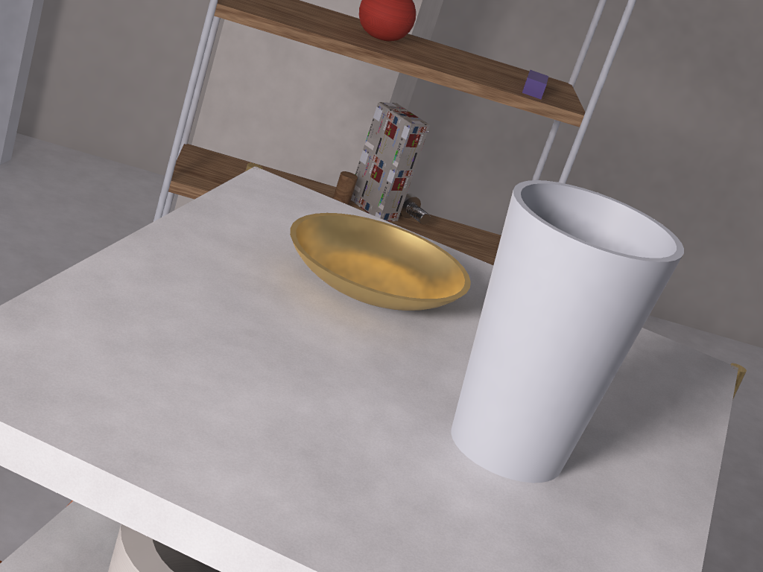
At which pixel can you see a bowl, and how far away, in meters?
[378,262], 0.672 meters

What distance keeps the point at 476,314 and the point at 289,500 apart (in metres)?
0.22

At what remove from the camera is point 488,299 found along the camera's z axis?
515 millimetres

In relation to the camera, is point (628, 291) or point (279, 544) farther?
point (628, 291)

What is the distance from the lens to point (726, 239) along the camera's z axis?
4341mm

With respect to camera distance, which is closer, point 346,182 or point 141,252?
point 141,252

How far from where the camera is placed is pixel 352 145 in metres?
3.19

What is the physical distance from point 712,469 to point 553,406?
4.65 inches

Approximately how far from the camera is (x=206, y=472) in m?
0.46

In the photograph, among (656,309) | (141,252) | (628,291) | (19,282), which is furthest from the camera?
(656,309)

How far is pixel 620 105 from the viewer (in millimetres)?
4159

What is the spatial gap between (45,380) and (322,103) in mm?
2725

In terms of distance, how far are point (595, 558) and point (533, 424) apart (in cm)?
5.6

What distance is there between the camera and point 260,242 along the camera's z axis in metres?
0.66

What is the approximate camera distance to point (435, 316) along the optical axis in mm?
644

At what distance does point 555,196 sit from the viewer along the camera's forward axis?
20.91 inches

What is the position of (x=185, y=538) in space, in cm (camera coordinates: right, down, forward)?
(-6.5, 8.4, 44.3)

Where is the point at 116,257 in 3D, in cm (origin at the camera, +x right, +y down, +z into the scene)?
(-11.9, -1.3, 59.5)
